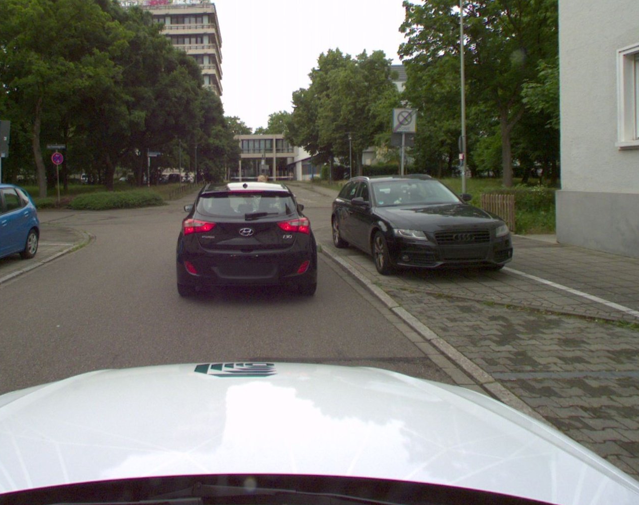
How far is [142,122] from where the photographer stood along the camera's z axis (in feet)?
86.1

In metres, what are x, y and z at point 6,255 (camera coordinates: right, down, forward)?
(-5.65, 0.11, 7.99)

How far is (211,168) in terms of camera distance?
55568mm

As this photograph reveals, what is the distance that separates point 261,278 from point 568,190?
273 inches

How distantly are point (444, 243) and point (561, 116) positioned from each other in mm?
4909

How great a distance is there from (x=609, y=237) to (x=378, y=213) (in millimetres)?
4169

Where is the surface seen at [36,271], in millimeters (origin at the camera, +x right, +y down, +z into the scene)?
(-5029, 385, 7990)

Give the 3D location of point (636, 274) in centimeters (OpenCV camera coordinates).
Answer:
(405, 21, 749)

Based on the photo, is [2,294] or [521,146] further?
[521,146]

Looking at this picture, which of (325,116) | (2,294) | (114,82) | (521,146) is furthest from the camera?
(325,116)

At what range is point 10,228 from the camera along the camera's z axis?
803 centimetres

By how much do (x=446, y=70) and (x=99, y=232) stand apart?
19.0m

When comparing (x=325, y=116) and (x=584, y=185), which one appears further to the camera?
(x=325, y=116)

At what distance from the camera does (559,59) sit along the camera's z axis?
32.4 feet

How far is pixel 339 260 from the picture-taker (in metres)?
8.69

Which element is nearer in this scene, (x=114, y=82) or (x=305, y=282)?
(x=305, y=282)

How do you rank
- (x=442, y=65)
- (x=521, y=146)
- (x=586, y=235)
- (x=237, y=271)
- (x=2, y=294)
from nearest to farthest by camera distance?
(x=237, y=271)
(x=2, y=294)
(x=586, y=235)
(x=442, y=65)
(x=521, y=146)

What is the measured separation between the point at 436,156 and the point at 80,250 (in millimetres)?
48790

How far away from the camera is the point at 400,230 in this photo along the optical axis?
7.15 metres

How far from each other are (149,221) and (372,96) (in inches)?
1186

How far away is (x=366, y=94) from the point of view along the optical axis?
43.7 meters

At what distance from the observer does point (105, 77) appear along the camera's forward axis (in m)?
22.2

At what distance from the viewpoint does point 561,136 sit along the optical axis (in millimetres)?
10110
